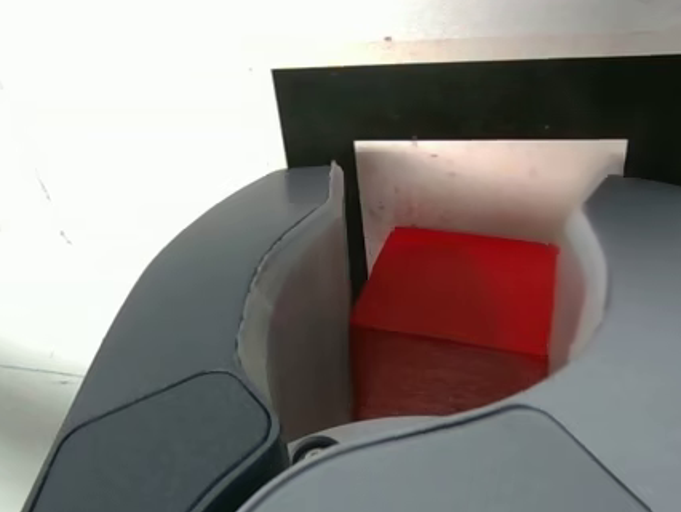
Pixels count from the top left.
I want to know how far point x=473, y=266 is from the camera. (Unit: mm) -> approx. 140 mm
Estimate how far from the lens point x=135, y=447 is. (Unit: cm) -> approx. 6.9 cm
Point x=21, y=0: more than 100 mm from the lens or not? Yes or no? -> yes
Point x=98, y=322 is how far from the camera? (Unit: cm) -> approx. 21.0 cm
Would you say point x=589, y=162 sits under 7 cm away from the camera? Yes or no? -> no
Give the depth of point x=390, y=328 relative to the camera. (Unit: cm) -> approx. 12.5 cm
